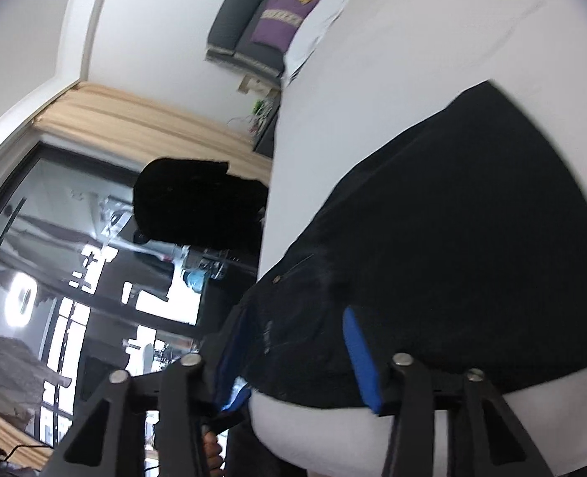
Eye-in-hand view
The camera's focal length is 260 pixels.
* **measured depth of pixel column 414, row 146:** 20.4 centimetres.
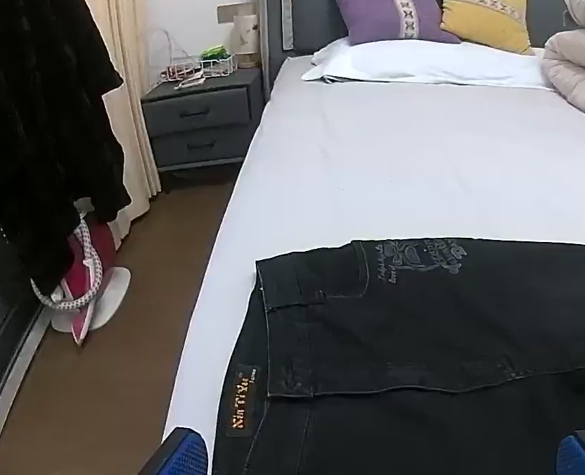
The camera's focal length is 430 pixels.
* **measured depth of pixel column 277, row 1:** 171.8 centimetres.
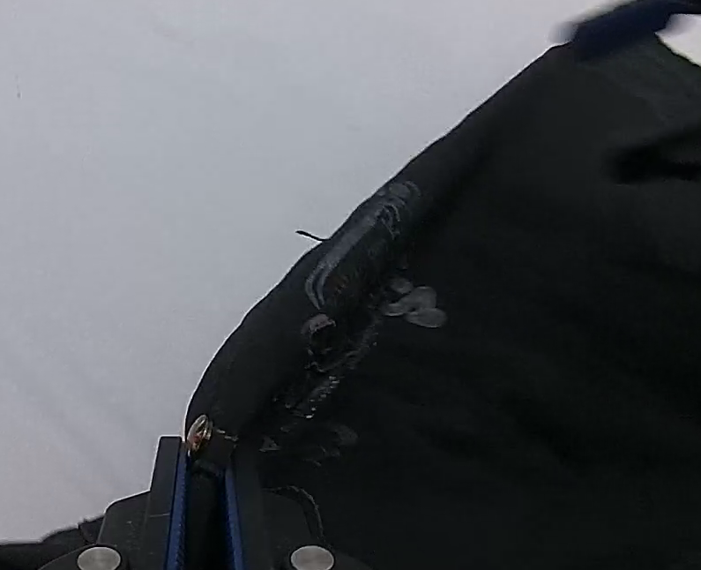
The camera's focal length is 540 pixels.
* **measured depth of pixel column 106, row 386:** 13.5 centimetres.
